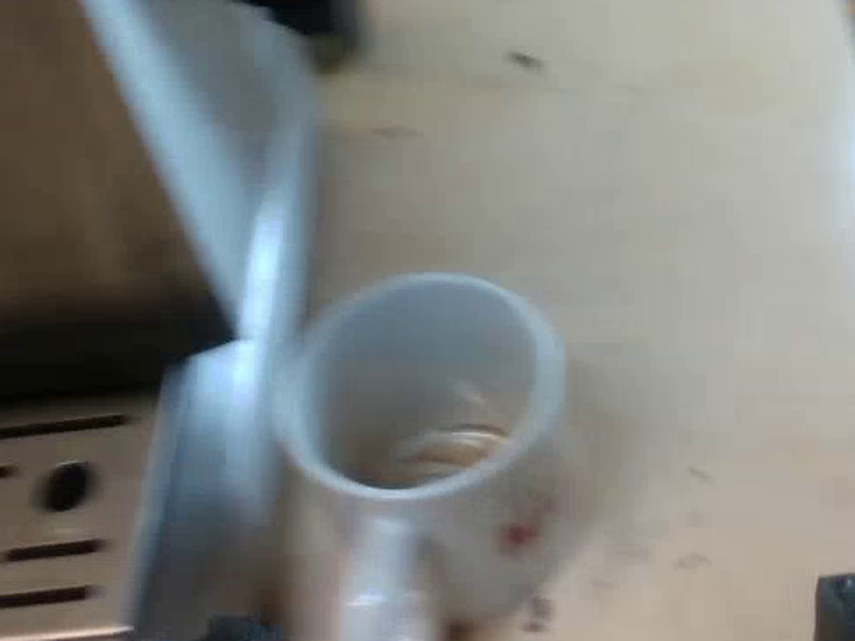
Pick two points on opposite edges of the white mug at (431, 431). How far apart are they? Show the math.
True span ~ 12.0 cm
Opposite edges: (392, 280), (481, 618)
Apparent span = sqrt((481 - 392)**2 + (618 - 280)**2) = 350 px
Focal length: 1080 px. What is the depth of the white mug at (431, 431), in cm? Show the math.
Depth = focal length * true span / apparent span = 1080 * 12.0 / 350 = 37.0 cm
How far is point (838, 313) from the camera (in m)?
0.45
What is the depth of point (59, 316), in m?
0.38
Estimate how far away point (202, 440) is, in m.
0.37
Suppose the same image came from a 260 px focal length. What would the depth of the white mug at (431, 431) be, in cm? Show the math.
Depth = focal length * true span / apparent span = 260 * 12.0 / 350 = 8.9 cm
